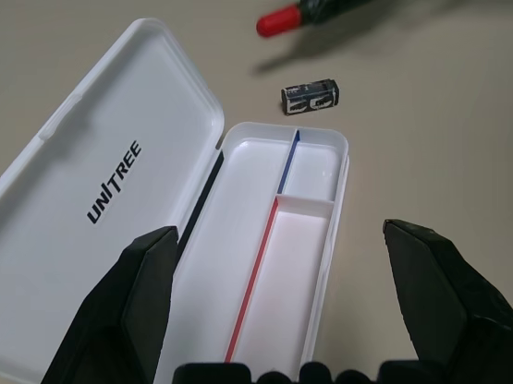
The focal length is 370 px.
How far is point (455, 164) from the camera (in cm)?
23.9
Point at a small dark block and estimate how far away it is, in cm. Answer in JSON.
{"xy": [314, 96], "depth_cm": 27.8}
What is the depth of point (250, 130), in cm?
26.4
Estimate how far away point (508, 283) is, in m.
0.190
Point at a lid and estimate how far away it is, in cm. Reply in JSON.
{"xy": [117, 165], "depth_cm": 19.0}
